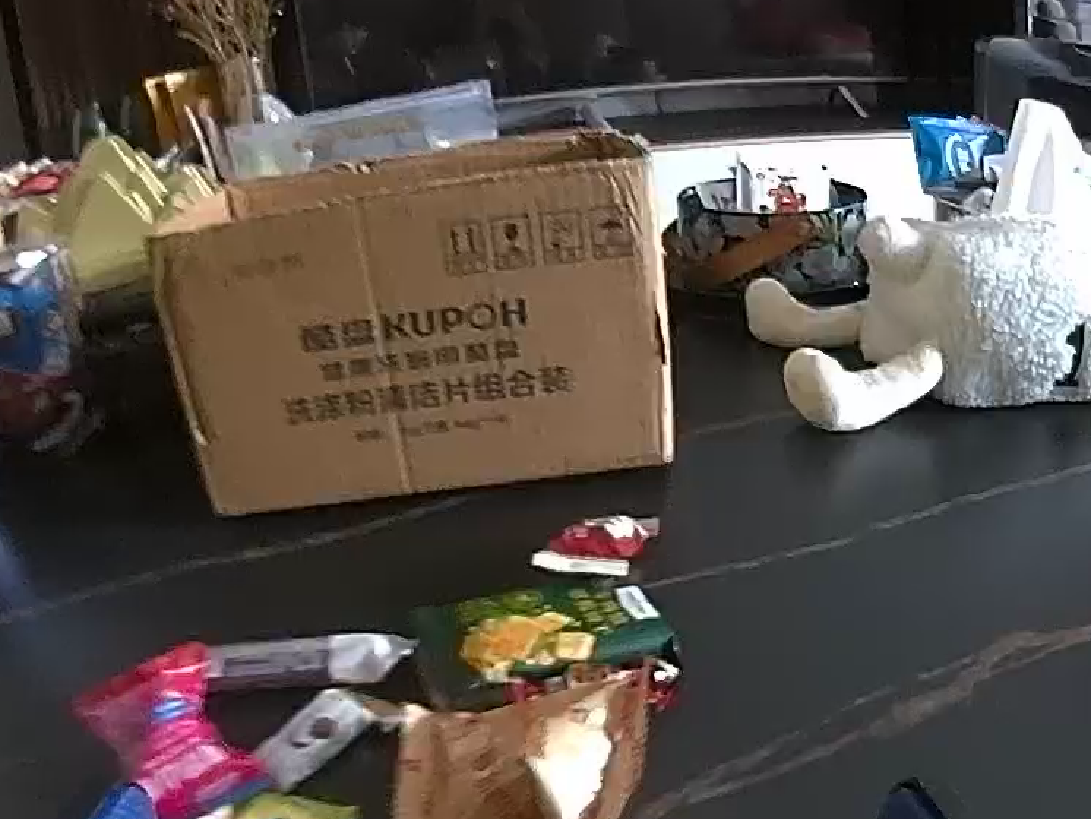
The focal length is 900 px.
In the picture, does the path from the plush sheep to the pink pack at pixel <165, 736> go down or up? down
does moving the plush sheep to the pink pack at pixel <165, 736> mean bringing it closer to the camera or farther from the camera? closer
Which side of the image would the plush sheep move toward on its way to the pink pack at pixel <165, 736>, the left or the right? left
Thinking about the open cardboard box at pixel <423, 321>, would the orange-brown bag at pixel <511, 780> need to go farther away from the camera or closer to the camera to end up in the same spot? farther
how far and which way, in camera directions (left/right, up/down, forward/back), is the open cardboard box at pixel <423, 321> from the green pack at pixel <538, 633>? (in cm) left by 4.9cm, up by 12.8cm and forward by 7.4cm
